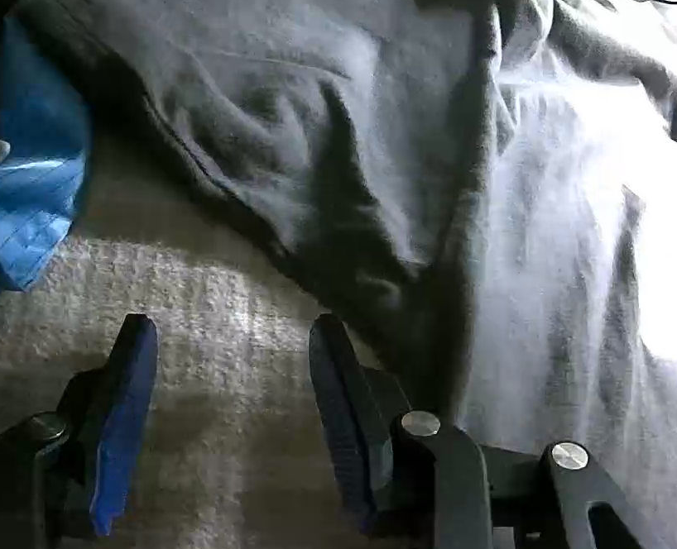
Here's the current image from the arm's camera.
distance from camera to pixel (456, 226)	0.159 m.
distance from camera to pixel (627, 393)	0.166 m.
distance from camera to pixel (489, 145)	0.174 m.
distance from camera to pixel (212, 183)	0.143 m.
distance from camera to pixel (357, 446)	0.081 m.
